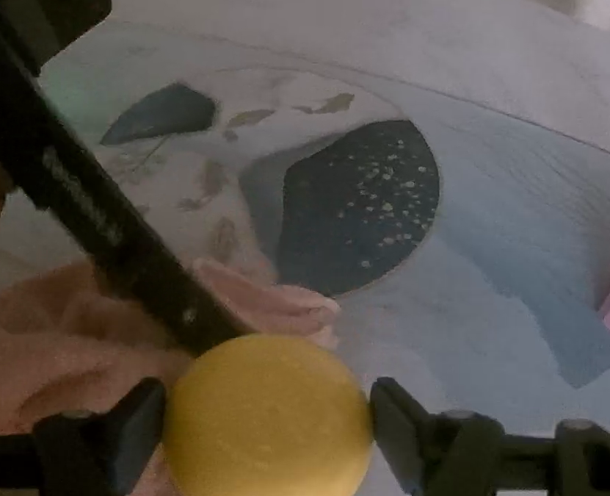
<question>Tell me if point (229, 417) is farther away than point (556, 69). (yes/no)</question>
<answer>no</answer>
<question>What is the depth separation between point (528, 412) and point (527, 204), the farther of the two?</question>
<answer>4.0 inches</answer>
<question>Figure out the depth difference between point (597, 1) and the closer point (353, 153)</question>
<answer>29.2 inches</answer>
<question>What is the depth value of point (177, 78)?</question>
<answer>17.1 inches</answer>
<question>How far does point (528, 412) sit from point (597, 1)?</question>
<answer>50.0 inches</answer>
